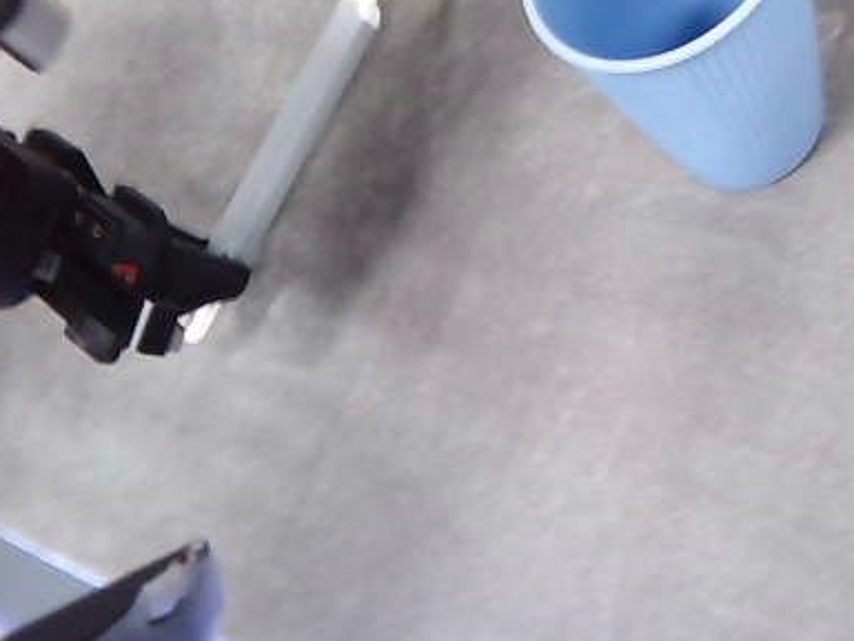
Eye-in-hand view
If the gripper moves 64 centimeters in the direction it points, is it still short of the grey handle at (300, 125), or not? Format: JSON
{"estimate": false}
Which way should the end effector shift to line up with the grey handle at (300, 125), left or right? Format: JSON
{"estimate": "left"}
